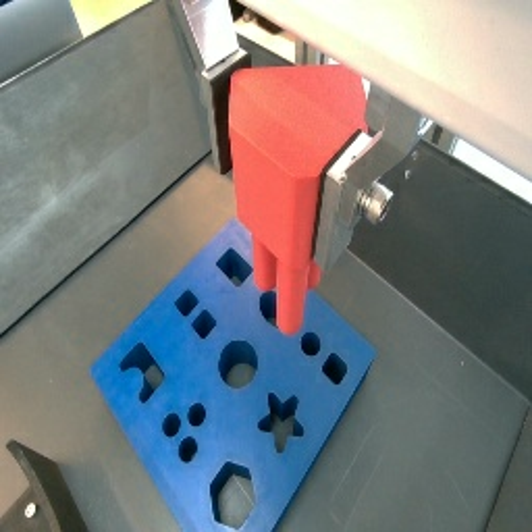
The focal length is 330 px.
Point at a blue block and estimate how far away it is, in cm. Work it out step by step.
Location: (175, 381)
Endpoints: (144, 311), (308, 466)
Span in pixels = sqrt((308 - 144)^2 + (466 - 311)^2) = 226 px
Real span: about 22.6 cm
Depth = focal length * real span / span in pixels = 330 * 22.6 / 226 = 33.0 cm
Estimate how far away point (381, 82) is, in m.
0.07
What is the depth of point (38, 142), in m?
0.46
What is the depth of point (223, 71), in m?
0.13
